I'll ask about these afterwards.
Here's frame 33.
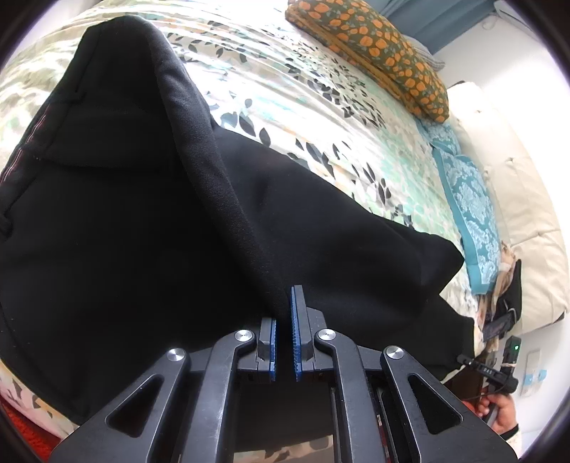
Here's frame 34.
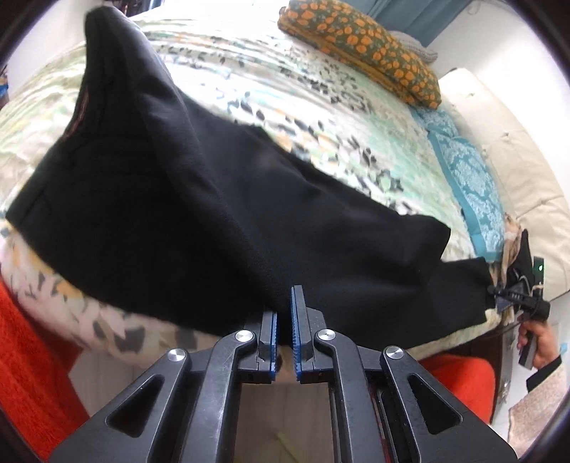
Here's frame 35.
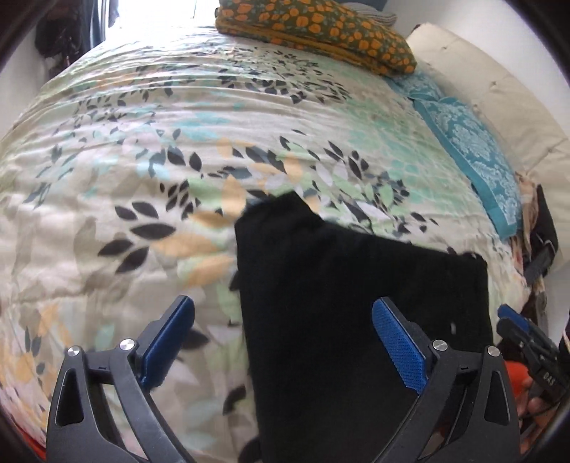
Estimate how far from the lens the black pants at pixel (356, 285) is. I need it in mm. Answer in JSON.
{"estimate_mm": 169}
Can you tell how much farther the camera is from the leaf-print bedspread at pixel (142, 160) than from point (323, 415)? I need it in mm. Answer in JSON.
{"estimate_mm": 96}
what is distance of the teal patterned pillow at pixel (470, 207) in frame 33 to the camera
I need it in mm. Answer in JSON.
{"estimate_mm": 646}
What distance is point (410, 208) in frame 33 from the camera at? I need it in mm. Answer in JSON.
{"estimate_mm": 430}
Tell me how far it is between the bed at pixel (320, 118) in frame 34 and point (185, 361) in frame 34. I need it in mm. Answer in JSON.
{"estimate_mm": 471}
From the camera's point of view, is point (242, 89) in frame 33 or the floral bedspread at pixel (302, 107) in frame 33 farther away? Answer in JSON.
{"estimate": "floral bedspread at pixel (302, 107) in frame 33"}
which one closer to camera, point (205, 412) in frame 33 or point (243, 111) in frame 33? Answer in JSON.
{"estimate": "point (205, 412) in frame 33"}
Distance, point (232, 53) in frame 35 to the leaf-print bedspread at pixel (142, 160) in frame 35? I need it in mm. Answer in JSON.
{"estimate_mm": 530}
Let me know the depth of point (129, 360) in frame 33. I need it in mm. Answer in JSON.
{"estimate_mm": 91}
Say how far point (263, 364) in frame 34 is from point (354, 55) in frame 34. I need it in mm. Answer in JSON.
{"estimate_mm": 1176}
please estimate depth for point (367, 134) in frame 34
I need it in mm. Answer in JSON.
{"estimate_mm": 495}
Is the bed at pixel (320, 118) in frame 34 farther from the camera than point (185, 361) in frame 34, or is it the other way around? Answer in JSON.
{"estimate": "bed at pixel (320, 118) in frame 34"}
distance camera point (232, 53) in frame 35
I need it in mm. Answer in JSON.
{"estimate_mm": 483}
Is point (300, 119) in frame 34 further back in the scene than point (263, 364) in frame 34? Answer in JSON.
{"estimate": true}
